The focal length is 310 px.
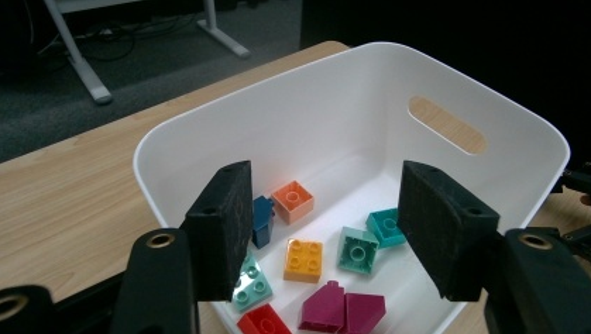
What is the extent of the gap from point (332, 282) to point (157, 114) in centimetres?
31.5

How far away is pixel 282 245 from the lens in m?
0.29

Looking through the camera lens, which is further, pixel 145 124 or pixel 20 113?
pixel 20 113

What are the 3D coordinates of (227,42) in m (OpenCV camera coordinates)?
(-0.393, -0.721, 1.778)

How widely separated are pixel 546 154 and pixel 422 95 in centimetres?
11.1

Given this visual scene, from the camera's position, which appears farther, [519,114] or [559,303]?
[519,114]

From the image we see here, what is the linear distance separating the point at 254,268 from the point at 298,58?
385mm

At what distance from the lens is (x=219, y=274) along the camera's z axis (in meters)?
0.07

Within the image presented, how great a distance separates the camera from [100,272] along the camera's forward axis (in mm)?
269

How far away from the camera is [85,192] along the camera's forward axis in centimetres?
32.1

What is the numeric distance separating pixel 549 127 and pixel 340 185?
19.3cm

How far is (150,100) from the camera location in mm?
1416

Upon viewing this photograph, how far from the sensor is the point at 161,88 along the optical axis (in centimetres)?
148.7

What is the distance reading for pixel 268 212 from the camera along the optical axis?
28.5 centimetres

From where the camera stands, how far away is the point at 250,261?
0.27m

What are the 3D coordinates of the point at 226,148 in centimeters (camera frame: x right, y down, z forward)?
(-5.3, -1.4, 23.7)

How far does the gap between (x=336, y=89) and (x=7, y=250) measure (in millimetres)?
333

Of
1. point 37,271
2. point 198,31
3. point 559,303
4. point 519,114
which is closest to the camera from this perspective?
point 559,303

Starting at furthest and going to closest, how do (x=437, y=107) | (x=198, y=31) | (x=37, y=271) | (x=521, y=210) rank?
(x=198, y=31)
(x=437, y=107)
(x=37, y=271)
(x=521, y=210)

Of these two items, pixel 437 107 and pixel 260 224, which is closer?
pixel 260 224

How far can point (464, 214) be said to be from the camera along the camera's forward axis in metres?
0.07

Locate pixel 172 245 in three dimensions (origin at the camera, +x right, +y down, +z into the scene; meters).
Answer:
(-0.026, 0.017, 0.065)

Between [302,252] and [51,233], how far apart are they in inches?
9.40
